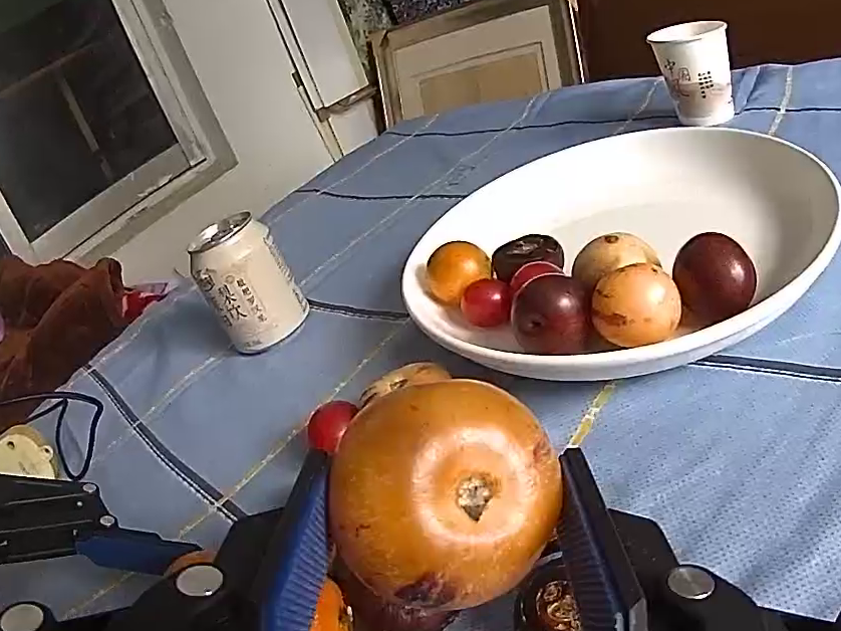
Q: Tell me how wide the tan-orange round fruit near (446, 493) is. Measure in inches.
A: 1.7 inches
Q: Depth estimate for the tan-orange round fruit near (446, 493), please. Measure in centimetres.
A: 10.1 centimetres
